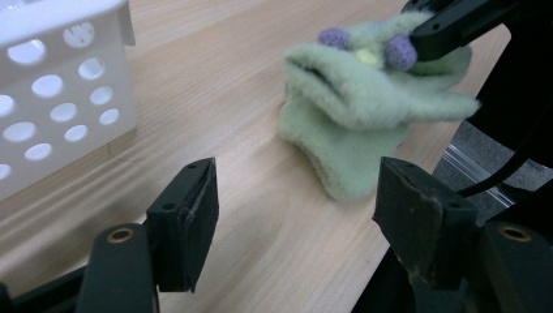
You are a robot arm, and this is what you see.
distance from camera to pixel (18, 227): 11.8 cm
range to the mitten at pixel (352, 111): 12.2 cm
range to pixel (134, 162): 14.5 cm
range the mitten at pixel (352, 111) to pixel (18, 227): 14.9 cm
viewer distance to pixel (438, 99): 14.7 cm
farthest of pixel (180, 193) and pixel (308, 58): pixel (308, 58)
